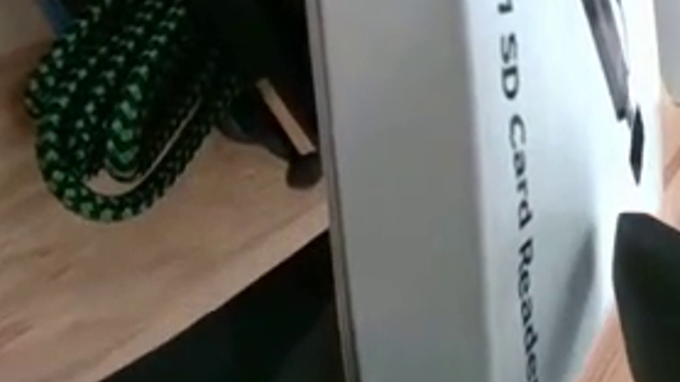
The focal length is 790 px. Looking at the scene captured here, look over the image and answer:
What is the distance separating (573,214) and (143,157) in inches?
2.24

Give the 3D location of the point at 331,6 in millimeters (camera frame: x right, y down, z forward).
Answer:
(-1, -17, 72)

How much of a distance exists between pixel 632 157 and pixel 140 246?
0.083 m

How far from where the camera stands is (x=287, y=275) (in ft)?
0.285

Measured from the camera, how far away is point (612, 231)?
0.384ft

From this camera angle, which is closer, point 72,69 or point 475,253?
point 475,253

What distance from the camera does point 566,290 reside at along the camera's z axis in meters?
0.096

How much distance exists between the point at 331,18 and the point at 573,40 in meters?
0.042

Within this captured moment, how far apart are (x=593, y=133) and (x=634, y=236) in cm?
1.8

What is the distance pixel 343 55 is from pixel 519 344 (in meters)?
0.035

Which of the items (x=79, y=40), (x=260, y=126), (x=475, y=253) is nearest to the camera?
(x=475, y=253)

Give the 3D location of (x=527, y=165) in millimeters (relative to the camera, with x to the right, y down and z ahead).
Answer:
(20, -3, 82)

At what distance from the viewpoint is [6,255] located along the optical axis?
11.6 cm

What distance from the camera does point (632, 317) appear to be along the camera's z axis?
97mm

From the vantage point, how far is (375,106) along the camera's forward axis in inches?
2.85

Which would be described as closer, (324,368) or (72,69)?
(324,368)

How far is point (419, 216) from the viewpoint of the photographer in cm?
7.3

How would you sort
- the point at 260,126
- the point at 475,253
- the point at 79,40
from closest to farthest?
the point at 475,253 < the point at 79,40 < the point at 260,126

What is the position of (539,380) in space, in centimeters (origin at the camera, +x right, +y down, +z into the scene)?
(2.2, 2.1, 8.7)

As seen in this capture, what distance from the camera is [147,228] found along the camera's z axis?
0.133 m

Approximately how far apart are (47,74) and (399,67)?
0.058 metres

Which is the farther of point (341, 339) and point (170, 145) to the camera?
point (170, 145)

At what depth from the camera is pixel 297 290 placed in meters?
0.082
